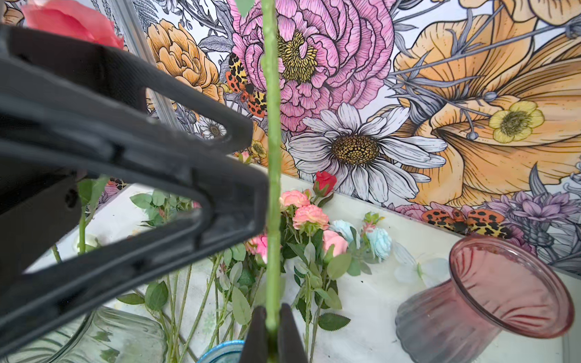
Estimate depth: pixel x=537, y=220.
47.6 cm

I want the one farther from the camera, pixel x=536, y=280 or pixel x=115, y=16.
pixel x=115, y=16

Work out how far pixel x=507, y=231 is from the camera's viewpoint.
51.8 cm

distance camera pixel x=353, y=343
41.0 cm

